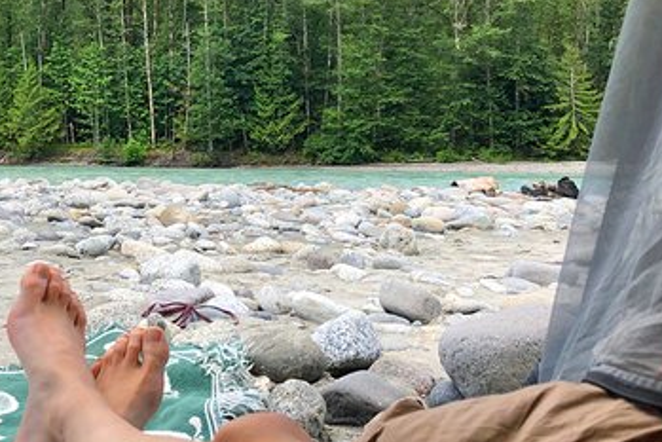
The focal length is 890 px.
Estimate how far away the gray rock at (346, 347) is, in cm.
211.1
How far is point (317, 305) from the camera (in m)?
2.948
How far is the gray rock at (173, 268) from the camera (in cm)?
358.9
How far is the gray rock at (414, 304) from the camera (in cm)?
296.9
